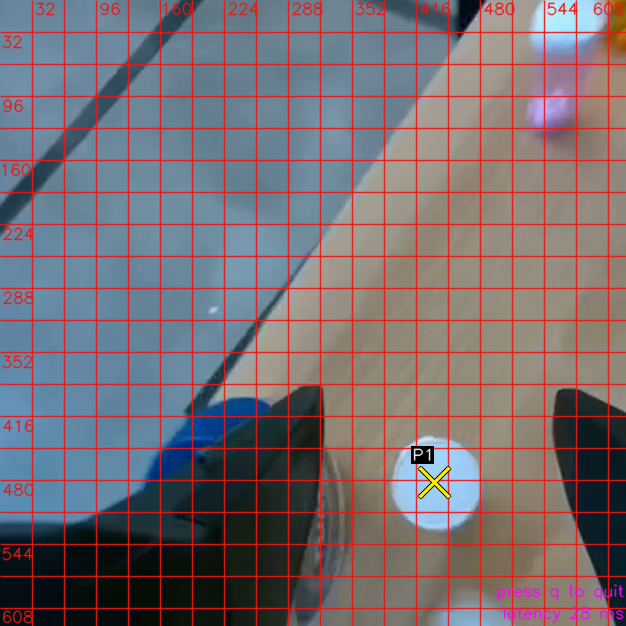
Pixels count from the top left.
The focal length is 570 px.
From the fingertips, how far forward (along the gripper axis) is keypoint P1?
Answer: 4.1 cm.
